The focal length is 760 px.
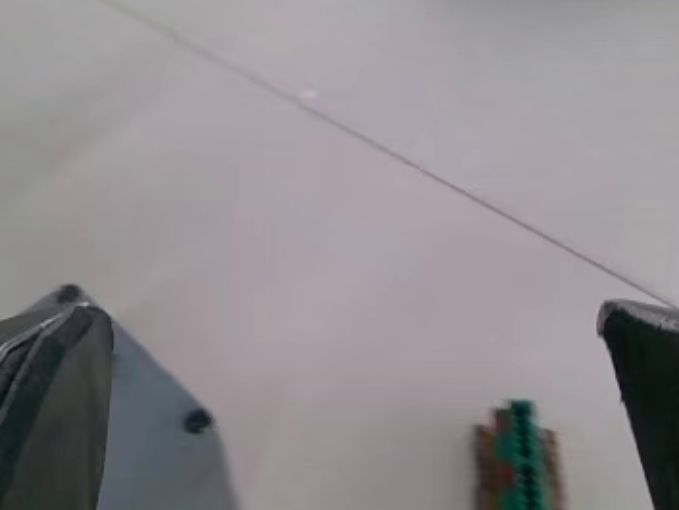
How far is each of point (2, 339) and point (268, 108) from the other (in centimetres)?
31.0

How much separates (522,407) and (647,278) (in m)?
0.092

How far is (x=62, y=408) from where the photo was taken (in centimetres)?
7.5

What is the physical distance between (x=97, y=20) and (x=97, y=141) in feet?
0.367

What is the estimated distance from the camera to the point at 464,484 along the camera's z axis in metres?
0.232

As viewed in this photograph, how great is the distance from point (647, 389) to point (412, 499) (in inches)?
5.95

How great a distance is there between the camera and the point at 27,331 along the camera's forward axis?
0.250 feet

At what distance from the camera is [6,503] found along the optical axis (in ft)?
0.198

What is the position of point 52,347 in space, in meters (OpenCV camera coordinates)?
(-0.030, 0.010, 0.076)

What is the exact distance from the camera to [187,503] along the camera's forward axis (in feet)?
0.643

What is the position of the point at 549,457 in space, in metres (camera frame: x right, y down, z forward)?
(0.062, 0.060, 0.224)

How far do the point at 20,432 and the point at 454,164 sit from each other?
0.289 m

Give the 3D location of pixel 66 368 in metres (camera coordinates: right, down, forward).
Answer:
(-0.029, 0.012, 0.077)

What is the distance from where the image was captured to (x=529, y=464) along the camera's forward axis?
0.218 m

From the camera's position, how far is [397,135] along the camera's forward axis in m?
0.353

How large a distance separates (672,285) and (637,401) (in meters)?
0.209

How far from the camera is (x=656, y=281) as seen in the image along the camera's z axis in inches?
11.27

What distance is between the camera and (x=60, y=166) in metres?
0.347
